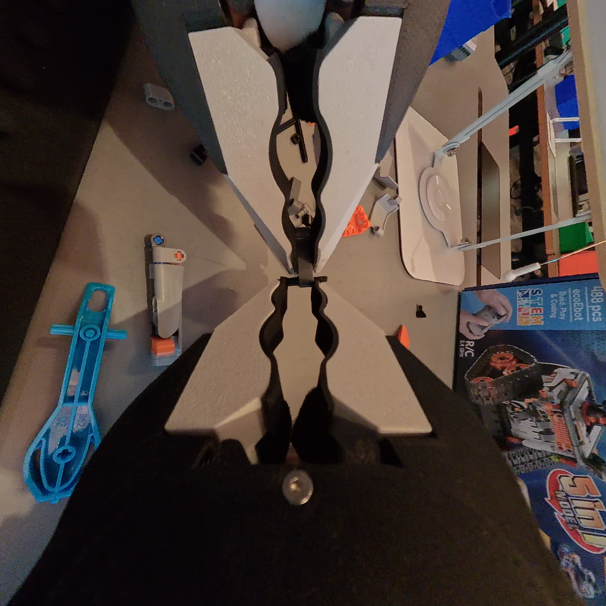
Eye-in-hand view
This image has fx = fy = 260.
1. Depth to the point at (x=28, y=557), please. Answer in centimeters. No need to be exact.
approximately 11 centimeters
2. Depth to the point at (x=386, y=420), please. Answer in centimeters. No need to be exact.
approximately 7 centimeters
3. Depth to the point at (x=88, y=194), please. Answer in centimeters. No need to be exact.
approximately 14 centimeters
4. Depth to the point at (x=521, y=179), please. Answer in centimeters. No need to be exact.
approximately 165 centimeters
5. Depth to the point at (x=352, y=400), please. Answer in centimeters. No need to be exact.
approximately 7 centimeters
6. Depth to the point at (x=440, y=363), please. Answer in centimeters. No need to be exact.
approximately 34 centimeters
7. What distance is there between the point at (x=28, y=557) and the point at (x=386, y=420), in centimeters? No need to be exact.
approximately 17 centimeters
